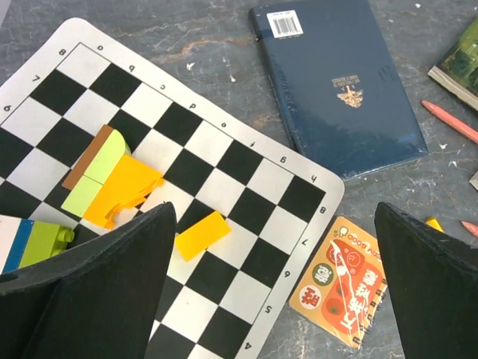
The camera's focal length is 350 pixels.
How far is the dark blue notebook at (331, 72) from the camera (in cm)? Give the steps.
Real span ≈ 21.2 cm
Edge pixels: (305, 1), (368, 171)
Span in pixels = √((368 - 305)² + (171 - 1)²) = 181 px
Distance = focal length · real span / span in pixels = 350 · 21.2 / 181 = 41.0 cm
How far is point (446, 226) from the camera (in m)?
0.40
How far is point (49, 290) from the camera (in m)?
0.07
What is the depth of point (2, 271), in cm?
26.3
